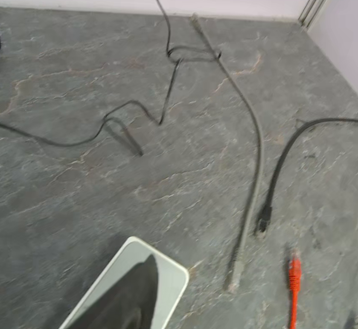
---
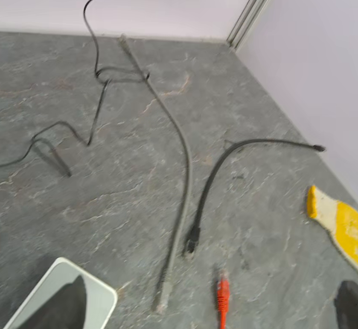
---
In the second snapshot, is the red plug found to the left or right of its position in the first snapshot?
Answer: left
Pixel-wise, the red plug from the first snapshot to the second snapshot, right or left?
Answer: left
